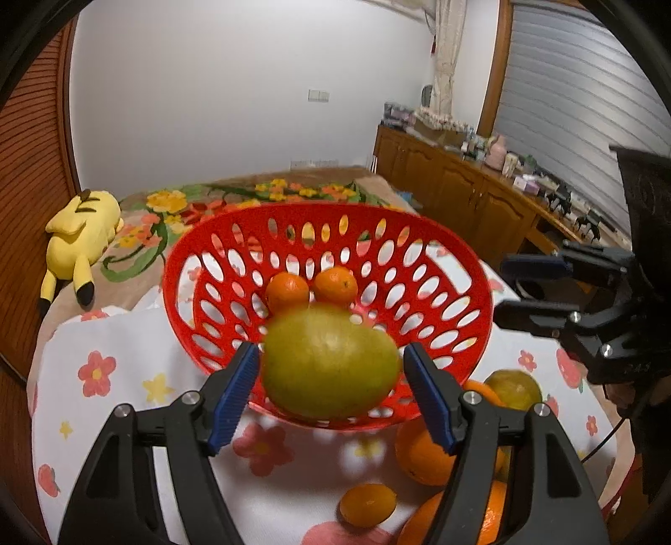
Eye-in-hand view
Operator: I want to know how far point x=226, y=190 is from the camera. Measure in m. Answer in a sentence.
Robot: The camera is 1.06 m from point x=226, y=190.
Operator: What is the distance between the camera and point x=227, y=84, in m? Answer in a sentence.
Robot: It's roughly 1.30 m from the lens.
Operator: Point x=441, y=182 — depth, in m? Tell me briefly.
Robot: Estimated at 1.54 m.
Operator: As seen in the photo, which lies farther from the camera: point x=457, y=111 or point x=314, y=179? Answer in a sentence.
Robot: Point x=457, y=111 is further.
